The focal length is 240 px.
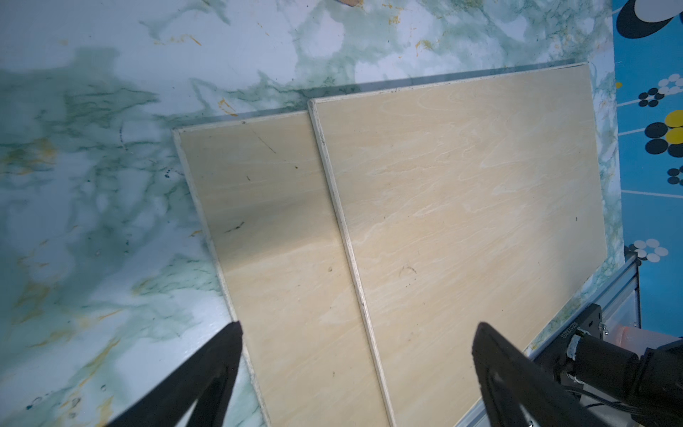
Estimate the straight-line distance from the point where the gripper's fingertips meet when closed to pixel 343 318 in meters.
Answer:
0.096

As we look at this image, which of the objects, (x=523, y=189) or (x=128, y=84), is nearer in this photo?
(x=128, y=84)

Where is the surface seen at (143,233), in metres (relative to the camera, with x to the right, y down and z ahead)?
(-0.116, 0.017, 0.132)

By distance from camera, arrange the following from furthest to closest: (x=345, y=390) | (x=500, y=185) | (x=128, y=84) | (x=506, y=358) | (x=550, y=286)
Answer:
(x=550, y=286), (x=500, y=185), (x=345, y=390), (x=128, y=84), (x=506, y=358)

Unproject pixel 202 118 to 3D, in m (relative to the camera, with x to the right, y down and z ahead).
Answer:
(-0.091, -0.047, 0.145)

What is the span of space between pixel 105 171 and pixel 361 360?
204 millimetres

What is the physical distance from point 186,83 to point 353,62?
0.382 feet

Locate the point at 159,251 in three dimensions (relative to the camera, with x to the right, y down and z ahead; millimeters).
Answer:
(-110, 27, 136)

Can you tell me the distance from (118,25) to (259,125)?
8.1cm

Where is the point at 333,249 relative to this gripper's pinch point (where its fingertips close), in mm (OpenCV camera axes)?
(-14, -16, 85)

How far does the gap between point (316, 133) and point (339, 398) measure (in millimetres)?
188

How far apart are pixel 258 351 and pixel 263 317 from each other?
0.021 m

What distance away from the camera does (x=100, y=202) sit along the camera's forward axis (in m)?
0.124

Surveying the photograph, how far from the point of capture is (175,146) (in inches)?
5.24

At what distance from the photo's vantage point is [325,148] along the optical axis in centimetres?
17.1

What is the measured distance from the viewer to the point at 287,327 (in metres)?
0.165

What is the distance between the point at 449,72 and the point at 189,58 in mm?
225

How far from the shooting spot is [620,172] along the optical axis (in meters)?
0.488

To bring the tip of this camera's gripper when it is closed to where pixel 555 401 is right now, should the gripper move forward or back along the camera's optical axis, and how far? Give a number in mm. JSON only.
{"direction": "back", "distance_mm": 35}

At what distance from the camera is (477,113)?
0.813ft

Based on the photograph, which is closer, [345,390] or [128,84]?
[128,84]

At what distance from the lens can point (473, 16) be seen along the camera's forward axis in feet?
0.843

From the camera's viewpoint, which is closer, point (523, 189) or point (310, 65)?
point (310, 65)

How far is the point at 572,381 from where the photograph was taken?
0.340 m

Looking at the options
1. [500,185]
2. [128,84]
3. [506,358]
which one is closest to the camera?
[506,358]

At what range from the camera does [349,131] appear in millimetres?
182

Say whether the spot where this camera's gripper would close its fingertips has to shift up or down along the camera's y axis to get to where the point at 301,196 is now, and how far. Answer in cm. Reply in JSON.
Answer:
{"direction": "up", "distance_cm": 5.3}
